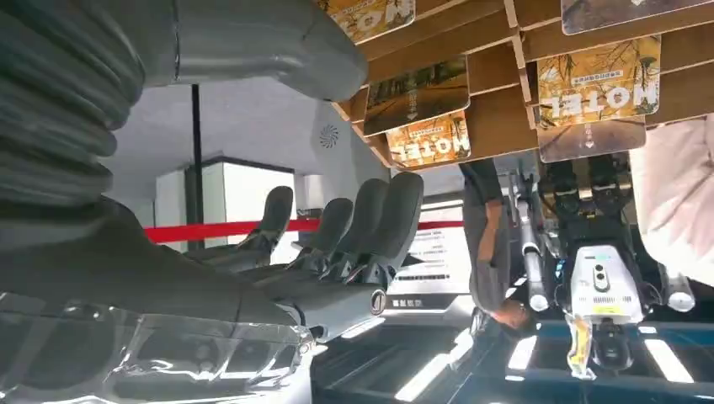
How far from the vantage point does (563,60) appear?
0.630 ft

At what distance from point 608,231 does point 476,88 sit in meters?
1.910

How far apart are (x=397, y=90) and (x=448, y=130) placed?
0.051 meters

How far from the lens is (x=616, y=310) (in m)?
1.694

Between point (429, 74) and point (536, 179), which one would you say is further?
point (536, 179)

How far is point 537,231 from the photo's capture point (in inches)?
76.30

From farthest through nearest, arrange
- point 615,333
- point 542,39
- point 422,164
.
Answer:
point 615,333 → point 422,164 → point 542,39

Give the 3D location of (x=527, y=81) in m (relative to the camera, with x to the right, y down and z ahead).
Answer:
(0.091, -0.066, 0.194)

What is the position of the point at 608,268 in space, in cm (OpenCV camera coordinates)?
(117.9, 29.8, 169.9)

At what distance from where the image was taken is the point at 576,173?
1.830m

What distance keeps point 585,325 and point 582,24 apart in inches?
79.22

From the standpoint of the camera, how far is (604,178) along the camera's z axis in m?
1.721

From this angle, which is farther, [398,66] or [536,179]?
[536,179]

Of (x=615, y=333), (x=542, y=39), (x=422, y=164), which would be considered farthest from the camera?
(x=615, y=333)

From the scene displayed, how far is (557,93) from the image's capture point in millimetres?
198

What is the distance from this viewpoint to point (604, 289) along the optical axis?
170.9cm

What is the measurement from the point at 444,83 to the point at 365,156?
1170 millimetres

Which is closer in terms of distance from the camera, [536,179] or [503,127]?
[503,127]

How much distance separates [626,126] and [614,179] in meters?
1.839

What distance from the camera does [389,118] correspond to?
0.185 m

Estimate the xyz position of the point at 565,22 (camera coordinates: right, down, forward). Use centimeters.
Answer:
(9.2, -8.1, 16.0)

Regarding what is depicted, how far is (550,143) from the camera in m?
0.218

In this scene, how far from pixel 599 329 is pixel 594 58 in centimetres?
202.6
